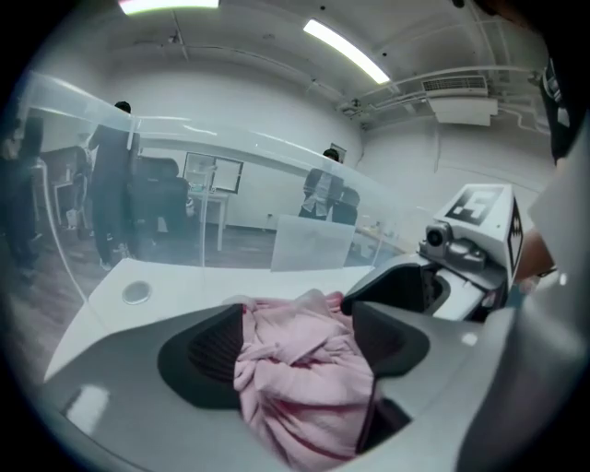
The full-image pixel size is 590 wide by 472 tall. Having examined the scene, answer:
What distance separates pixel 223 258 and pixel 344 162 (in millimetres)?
3318

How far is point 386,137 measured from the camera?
2259 millimetres

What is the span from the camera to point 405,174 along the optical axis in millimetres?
1997

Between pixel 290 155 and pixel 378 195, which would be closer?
pixel 290 155

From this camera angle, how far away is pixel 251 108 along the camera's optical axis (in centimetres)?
180.0

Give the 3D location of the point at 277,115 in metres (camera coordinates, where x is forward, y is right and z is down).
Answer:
(2.004, -0.346, -2.101)

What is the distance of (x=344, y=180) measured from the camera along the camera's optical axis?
239 mm

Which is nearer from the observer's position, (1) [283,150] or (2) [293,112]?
(1) [283,150]

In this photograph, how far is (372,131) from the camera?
254.2cm

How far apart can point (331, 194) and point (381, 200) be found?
155mm

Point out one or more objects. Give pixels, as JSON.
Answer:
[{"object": "pink garment", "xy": [305, 369]}]

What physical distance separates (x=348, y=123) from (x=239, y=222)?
356.2cm

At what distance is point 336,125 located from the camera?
7.984ft

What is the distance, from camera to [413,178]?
1.87 m

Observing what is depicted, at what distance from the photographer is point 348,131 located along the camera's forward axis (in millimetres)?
2569

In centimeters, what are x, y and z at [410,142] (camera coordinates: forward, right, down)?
(183.5, 206.4, -168.1)

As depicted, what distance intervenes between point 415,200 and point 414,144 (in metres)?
1.07

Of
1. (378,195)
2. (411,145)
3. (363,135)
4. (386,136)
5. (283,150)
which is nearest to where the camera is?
(283,150)
